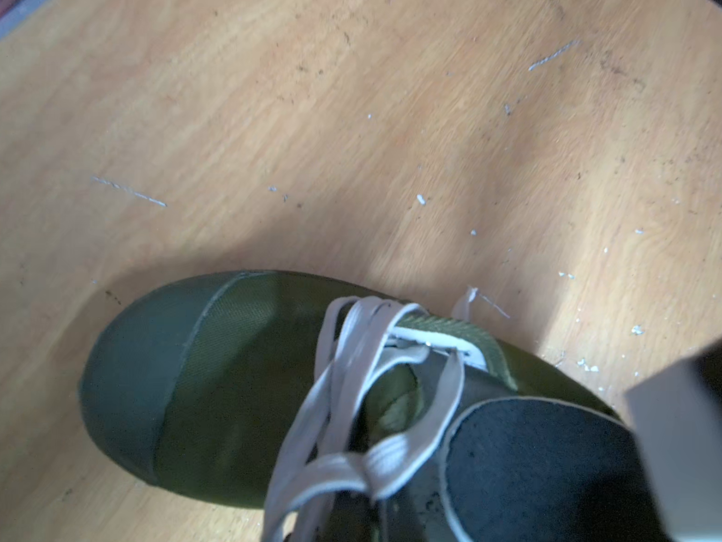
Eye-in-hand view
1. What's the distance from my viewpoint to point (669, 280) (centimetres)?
24.1 cm from the camera.
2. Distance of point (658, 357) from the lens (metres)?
Close to 0.226 m.
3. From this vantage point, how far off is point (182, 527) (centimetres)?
Somewhere near 17.0 cm.
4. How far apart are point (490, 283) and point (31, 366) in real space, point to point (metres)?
Best guess: 0.286 m.
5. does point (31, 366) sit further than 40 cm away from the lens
No.
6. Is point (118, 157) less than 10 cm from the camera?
No.
